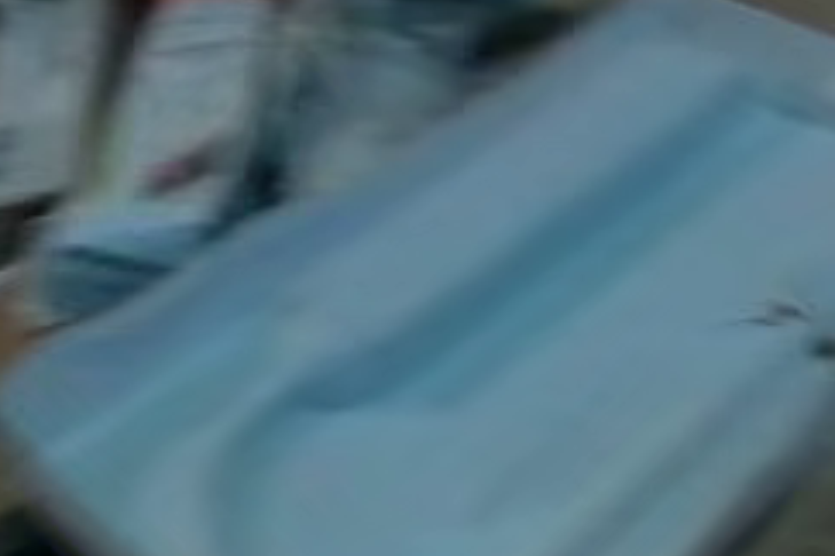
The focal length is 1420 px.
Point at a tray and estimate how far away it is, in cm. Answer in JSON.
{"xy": [524, 403], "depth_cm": 25.6}
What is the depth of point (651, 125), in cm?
29.3
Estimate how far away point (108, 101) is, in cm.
38.0
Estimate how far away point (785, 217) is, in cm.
28.0
